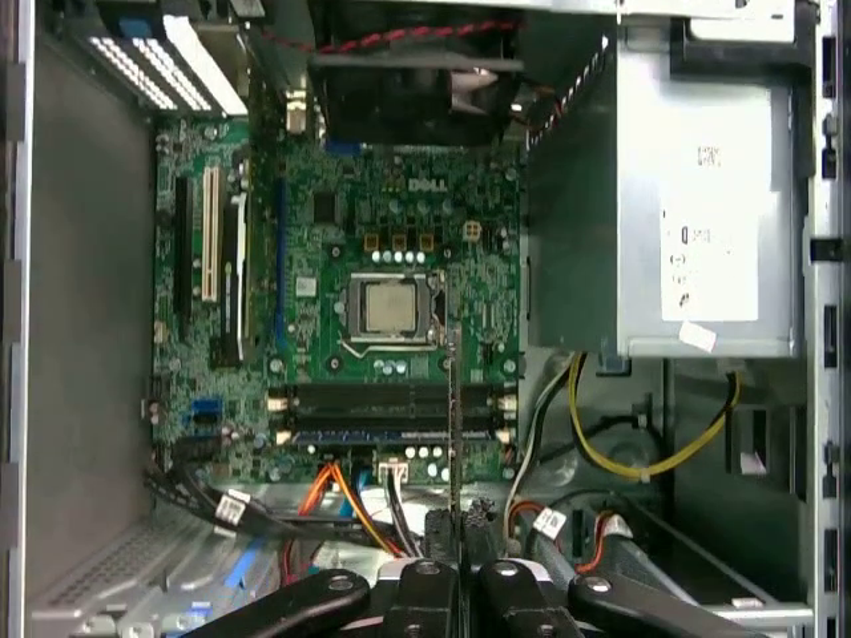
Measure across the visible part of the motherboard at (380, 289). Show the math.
Real span ≈ 24.4 cm
Endpoints: (155, 281), (519, 294)
Span in pixels = √((519 − 155)² + (294 − 281)²) = 364 px
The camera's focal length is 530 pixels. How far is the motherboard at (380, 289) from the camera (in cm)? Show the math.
Depth = focal length × real span / span in pixels = 530 × 24.4 / 364 = 35.5 cm
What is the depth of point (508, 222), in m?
0.363
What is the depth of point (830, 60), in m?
0.217
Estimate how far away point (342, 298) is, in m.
0.352
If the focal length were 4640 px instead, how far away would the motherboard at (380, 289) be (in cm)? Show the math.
Depth = focal length × real span / span in pixels = 4640 × 24.4 / 364 = 311.0 cm
